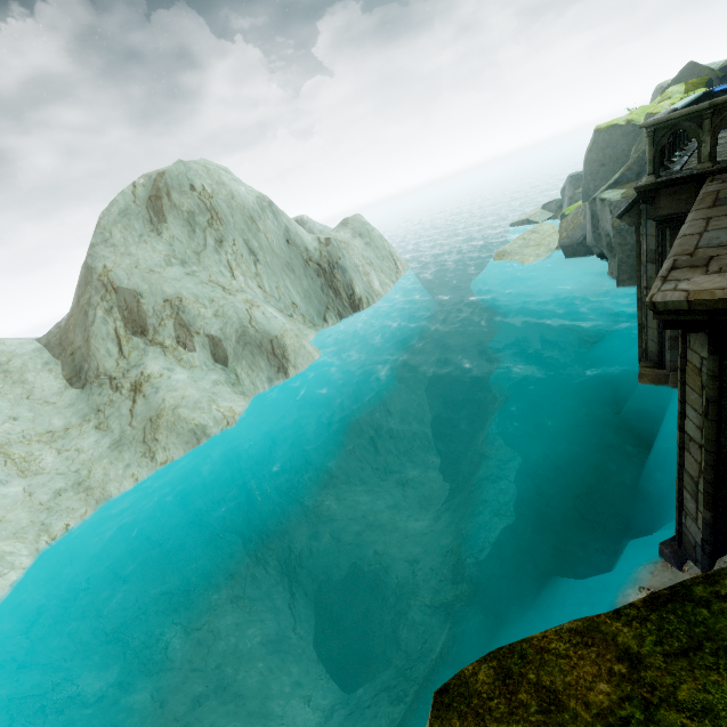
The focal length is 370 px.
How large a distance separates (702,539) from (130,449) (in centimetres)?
1919

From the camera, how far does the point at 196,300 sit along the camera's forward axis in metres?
21.0

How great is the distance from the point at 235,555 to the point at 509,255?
26321 mm

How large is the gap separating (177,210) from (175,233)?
1.68 m

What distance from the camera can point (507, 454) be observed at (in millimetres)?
15674

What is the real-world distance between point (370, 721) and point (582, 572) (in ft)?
25.1

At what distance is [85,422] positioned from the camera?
17634 millimetres

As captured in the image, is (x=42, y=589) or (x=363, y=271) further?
(x=363, y=271)

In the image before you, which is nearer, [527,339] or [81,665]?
[81,665]

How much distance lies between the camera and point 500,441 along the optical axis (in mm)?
16581

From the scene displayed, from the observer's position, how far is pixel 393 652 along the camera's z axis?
41.9 ft

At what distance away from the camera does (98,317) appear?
781 inches

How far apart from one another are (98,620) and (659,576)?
16.7 m

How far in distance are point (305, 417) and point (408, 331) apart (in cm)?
1381

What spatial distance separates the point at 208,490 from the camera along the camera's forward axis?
650 inches

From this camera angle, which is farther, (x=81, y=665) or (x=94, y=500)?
(x=94, y=500)

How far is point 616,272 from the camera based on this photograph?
18.0 metres

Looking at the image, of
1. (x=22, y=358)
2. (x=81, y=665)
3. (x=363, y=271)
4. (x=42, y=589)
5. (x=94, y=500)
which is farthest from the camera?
(x=363, y=271)

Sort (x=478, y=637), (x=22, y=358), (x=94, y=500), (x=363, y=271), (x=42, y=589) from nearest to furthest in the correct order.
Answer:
(x=478, y=637) → (x=42, y=589) → (x=94, y=500) → (x=22, y=358) → (x=363, y=271)

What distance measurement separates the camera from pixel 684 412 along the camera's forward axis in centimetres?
526

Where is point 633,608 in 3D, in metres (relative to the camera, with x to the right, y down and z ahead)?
(1.69, 1.53, 2.28)

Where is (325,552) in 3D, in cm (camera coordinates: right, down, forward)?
(-168, 847, 1631)

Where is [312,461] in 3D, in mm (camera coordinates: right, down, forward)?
(-2628, 5028, 18708)
